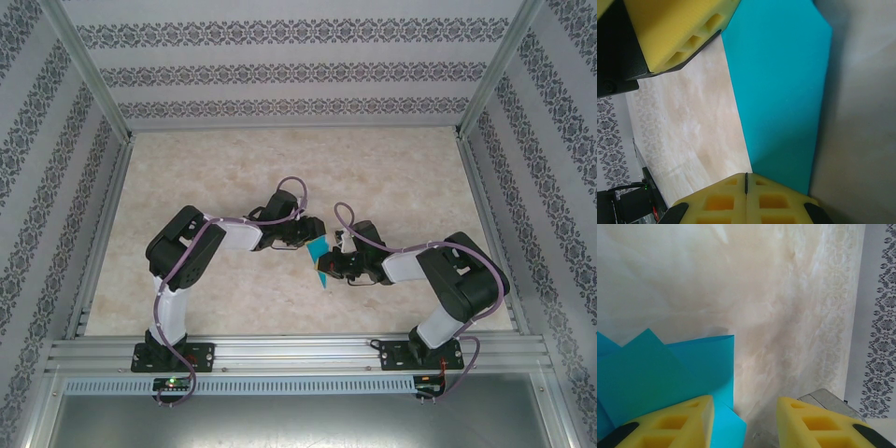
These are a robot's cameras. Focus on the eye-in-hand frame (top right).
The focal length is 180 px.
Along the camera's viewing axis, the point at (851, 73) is 0.05 meters out.
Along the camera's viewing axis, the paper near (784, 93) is 0.07 meters out.
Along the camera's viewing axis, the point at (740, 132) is 0.10 meters out.
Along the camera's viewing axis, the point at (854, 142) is 0.05 meters out.
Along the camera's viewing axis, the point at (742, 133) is 0.10 meters out.
